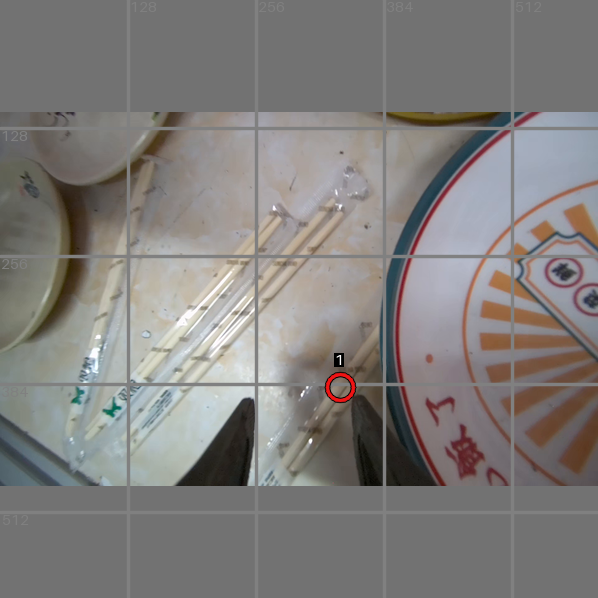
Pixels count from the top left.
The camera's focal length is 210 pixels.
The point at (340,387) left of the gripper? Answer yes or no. No
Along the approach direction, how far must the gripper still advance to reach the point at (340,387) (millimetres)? 20 mm
